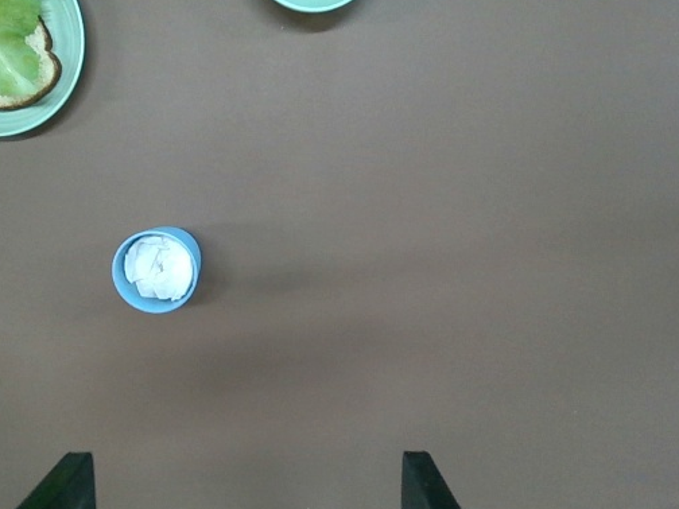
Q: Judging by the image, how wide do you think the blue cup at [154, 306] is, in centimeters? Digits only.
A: 8
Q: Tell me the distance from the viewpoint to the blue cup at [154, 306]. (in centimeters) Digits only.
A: 50
